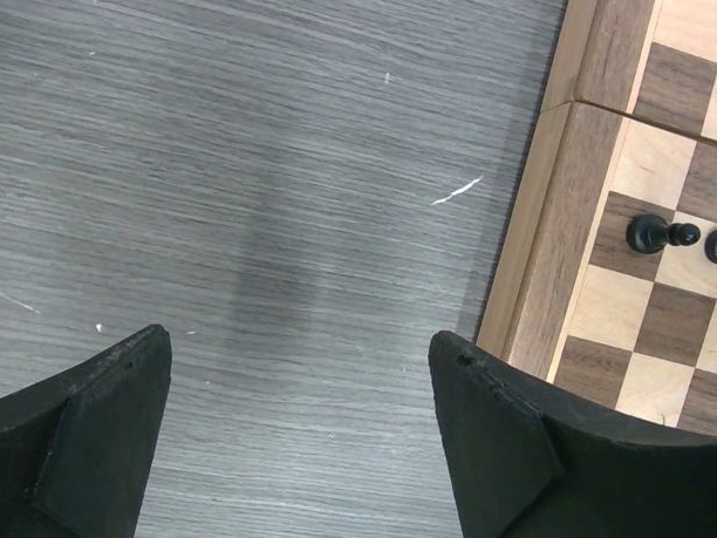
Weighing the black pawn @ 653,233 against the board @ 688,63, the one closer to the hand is the black pawn.
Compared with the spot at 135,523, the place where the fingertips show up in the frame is higher.
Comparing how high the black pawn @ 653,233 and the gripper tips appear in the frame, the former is higher.
